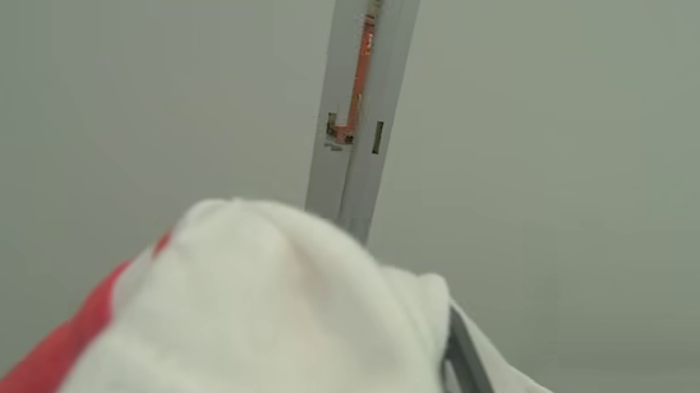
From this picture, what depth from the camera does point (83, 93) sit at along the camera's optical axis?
0.595 metres

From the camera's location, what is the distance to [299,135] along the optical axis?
26.14 inches

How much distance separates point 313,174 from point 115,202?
7.86 inches

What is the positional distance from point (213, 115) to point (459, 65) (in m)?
0.262

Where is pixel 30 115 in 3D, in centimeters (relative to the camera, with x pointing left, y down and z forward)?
(28.5, -7.1, 58.8)

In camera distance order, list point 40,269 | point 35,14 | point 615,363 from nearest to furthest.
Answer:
point 35,14
point 40,269
point 615,363

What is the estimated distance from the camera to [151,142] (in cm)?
62.5

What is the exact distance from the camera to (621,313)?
0.874 m

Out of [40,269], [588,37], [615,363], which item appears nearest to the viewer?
[40,269]

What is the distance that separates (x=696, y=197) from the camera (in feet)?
2.751

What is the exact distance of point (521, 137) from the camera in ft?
2.408

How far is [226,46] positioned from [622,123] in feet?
1.567

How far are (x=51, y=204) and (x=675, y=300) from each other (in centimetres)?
83.2

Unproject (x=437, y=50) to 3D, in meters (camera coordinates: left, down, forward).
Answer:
(-0.093, -0.152, 0.673)

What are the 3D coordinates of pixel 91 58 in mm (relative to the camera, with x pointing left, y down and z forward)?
(229, -122, 587)

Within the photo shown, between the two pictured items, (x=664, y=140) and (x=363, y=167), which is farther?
(x=664, y=140)

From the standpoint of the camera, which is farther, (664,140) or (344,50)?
(664,140)

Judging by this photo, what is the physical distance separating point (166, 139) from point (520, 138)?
1.283 feet

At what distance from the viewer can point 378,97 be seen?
0.677 m

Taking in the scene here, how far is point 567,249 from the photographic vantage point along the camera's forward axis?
2.649 ft

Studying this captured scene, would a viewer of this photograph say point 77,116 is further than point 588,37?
No

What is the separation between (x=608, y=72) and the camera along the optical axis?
28.93 inches

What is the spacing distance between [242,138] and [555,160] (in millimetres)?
374
